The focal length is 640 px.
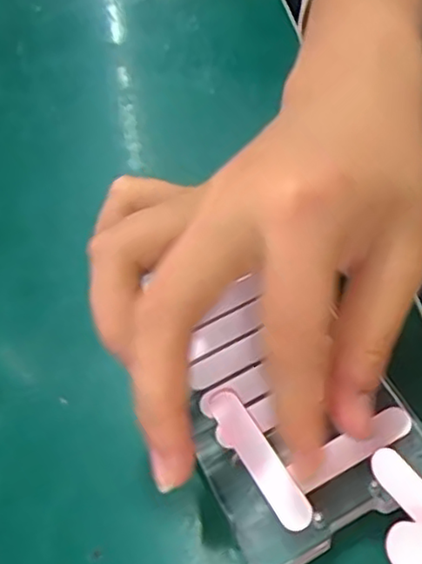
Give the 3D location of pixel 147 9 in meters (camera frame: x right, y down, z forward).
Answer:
(-0.036, -0.156, 0.369)

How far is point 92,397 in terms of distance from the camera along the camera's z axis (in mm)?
233

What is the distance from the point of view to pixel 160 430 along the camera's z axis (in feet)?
0.55

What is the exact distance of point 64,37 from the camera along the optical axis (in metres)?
0.37

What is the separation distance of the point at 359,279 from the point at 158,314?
0.06 meters

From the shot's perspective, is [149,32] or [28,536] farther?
[149,32]

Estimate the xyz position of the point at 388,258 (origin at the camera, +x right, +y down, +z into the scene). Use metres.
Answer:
(0.052, -0.007, 0.185)

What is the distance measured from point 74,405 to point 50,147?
14.5cm

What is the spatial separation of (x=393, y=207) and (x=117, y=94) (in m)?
0.20

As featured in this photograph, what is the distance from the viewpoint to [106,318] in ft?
0.60

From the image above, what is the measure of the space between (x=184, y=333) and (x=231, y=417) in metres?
0.06

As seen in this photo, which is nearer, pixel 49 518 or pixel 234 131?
pixel 49 518

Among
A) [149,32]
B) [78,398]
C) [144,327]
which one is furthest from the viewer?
[149,32]

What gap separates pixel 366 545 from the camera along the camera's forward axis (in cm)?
19.0

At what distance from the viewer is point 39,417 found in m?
0.23

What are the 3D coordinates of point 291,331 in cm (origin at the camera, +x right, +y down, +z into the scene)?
(2.1, 1.3, 16.6)

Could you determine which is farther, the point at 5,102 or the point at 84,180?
the point at 5,102

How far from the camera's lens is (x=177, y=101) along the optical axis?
32.4 cm

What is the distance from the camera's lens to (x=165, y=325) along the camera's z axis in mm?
165

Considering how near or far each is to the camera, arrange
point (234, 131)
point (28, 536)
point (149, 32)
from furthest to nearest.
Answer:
point (149, 32) > point (234, 131) > point (28, 536)

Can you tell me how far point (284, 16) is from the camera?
0.35m
